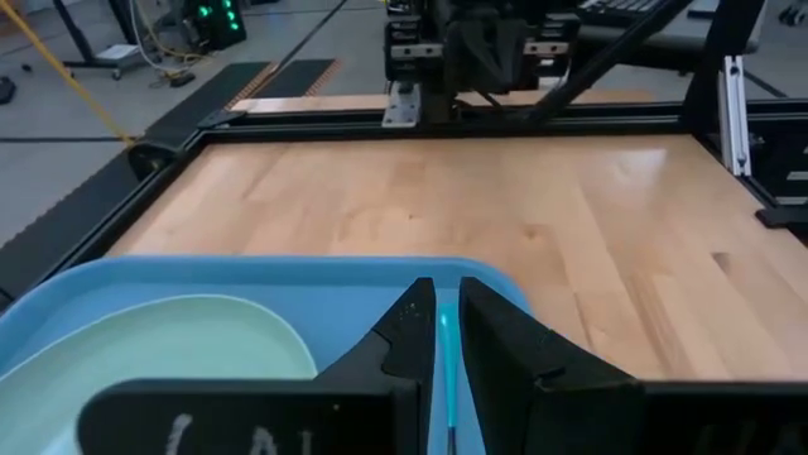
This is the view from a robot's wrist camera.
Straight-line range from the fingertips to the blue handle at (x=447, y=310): 252mm.
